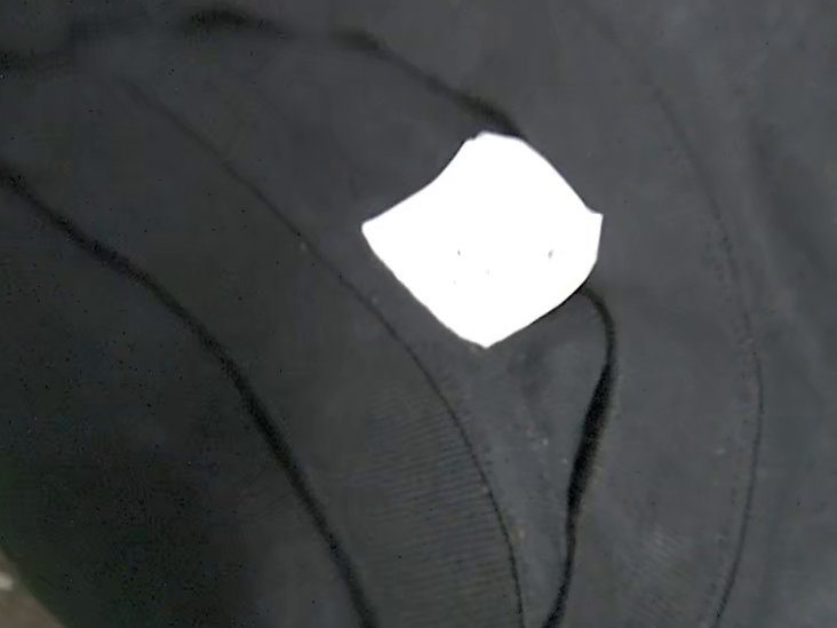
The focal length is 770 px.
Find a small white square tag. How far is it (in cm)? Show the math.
Pixel: (483, 236)
Edge pixels: (419, 302), (561, 174)
Size in the image = sqrt((561 - 419)^2 + (302 - 174)^2) = 191 px
Physical size ≈ 3.3 cm
Depth = focal length * physical size / size in the image = 770 * 3.3 / 191 = 13.3 cm
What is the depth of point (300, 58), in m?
0.139
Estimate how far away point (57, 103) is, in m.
0.146
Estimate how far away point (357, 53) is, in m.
0.138
